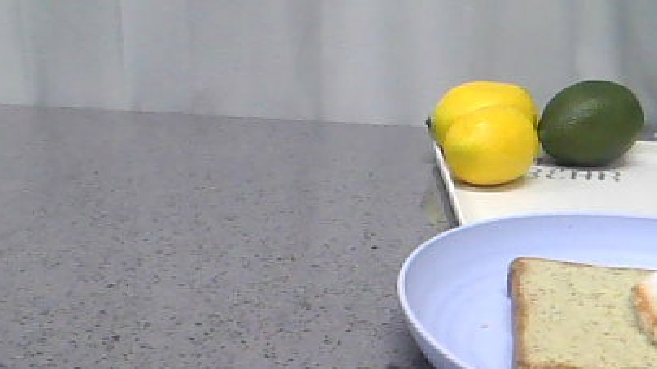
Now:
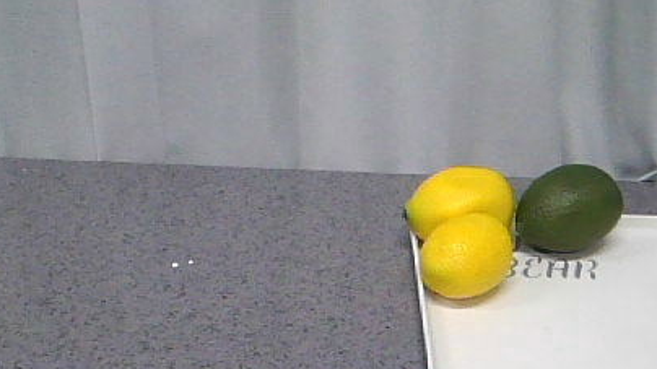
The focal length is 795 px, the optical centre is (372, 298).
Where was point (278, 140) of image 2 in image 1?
[302, 90]
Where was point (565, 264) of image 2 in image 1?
[588, 173]
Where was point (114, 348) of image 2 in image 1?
[140, 206]
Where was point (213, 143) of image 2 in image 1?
[239, 93]
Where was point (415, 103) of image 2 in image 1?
[435, 52]
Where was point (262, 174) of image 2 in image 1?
[285, 122]
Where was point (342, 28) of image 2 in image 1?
out of view
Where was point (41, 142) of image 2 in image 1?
[73, 90]
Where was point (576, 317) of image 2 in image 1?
[603, 201]
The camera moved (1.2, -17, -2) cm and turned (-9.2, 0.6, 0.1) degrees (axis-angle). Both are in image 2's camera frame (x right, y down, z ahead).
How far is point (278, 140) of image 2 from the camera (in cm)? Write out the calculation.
In image 1: (302, 90)
Lens distortion: small
Without the rotation = (302, 90) rotated by (9.2, -0.6, -0.1) degrees = (289, -54)
Shift in y = -54 - 140 = -194 px
Pixels from centre = -54 - 298 = -352 px
Depth = (focal length * move down - pixels from centre * move ahead) / shift = (795 * (-17) - (-352) * (-2)) / (-194) = (-13515 - 704) / (-194) = -14219 / (-194) = 73.3 cm
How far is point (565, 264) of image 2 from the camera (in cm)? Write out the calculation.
In image 1: (588, 173)
Lens distortion: small
Without the rotation = (588, 173) rotated by (9.2, -0.6, -0.1) degrees = (587, 38)
Shift in y = 38 - 264 = -226 px
Pixels from centre = 38 - 298 = -260 px
Depth = (focal length * move down - pixels from centre * move ahead) / shift = (795 * (-17) - (-260) * (-2)) / (-226) = (-13515 - 520) / (-226) = -14035 / (-226) = 62.1 cm
